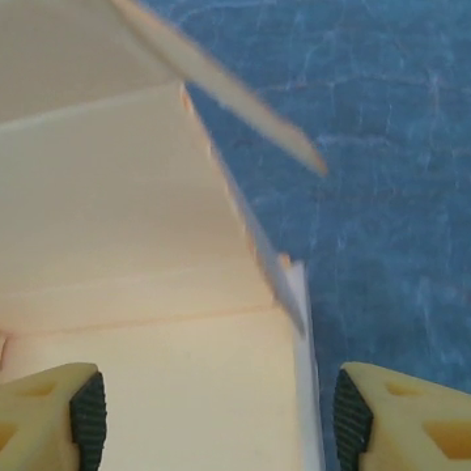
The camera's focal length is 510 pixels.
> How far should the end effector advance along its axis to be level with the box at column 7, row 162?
5.0 cm
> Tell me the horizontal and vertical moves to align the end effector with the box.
Left by 5.3 cm, then up by 2.4 cm
